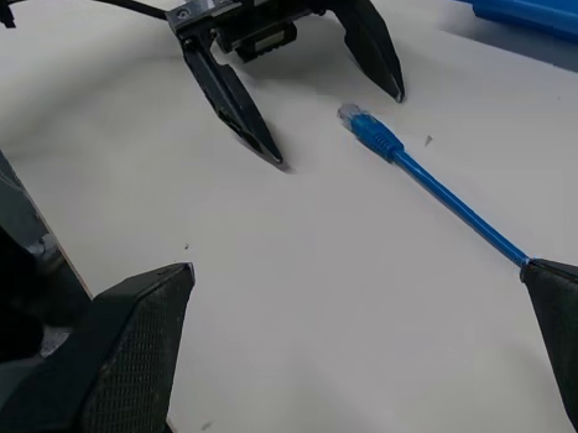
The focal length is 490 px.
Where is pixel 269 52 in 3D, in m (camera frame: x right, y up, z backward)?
(-0.012, 0.100, -0.302)

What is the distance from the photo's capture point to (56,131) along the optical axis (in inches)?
12.10

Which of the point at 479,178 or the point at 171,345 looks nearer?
the point at 171,345

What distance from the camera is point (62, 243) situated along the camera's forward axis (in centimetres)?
25.1

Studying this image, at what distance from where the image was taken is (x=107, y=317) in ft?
0.240

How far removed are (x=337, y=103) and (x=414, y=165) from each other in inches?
2.52

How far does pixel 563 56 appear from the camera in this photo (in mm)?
246

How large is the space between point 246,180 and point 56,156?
0.126 m

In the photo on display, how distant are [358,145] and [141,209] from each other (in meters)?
0.114

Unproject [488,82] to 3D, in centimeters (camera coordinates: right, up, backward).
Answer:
(10.3, 6.9, -24.9)

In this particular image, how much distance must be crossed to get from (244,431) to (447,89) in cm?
19.1

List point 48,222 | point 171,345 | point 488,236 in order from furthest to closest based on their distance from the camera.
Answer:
point 48,222 → point 488,236 → point 171,345

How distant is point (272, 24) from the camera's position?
264 millimetres

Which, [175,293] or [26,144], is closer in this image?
[175,293]

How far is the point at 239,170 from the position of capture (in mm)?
252

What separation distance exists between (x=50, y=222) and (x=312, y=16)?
199 mm

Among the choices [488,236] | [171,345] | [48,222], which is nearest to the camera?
[171,345]

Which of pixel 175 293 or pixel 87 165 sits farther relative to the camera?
pixel 87 165

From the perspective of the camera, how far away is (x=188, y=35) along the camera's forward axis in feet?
0.797

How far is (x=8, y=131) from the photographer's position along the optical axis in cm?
31.9

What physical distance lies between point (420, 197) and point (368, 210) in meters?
0.024

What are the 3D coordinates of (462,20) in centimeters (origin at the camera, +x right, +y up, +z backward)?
(10.0, 11.3, -28.0)

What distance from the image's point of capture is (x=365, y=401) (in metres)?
0.172
